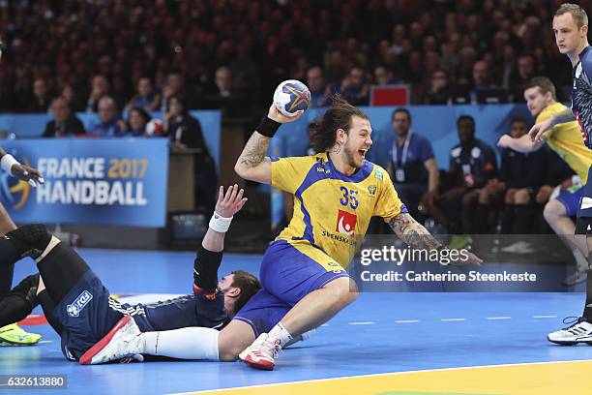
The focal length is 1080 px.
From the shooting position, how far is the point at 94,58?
71.8 ft

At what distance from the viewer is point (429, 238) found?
267 inches

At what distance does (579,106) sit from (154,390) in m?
3.63

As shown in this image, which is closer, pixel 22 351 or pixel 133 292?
pixel 22 351

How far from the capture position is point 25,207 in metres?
15.2

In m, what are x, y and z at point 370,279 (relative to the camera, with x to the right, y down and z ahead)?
(0.48, 0.53, 7.01)

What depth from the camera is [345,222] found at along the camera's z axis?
21.6 ft

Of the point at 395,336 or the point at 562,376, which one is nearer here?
the point at 562,376

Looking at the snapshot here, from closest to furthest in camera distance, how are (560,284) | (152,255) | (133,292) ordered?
(560,284)
(133,292)
(152,255)

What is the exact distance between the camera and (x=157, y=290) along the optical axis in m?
10.2

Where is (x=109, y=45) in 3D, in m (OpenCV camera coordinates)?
(-3.89, -3.16, 22.53)

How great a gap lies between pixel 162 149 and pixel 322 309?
339 inches

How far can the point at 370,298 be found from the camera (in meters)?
9.54

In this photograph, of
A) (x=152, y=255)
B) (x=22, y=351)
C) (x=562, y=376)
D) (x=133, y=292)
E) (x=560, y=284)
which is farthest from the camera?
(x=152, y=255)

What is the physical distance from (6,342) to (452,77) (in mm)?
9446

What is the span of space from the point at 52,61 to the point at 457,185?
12874 mm

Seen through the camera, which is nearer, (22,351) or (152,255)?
(22,351)

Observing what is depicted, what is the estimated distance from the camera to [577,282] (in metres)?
8.97

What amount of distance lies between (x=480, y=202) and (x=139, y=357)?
685 cm

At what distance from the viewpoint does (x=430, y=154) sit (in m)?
12.6

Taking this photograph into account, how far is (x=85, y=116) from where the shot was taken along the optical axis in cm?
1653

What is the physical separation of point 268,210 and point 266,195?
0.79ft

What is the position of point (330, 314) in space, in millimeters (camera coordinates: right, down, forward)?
(198, 671, 6219)
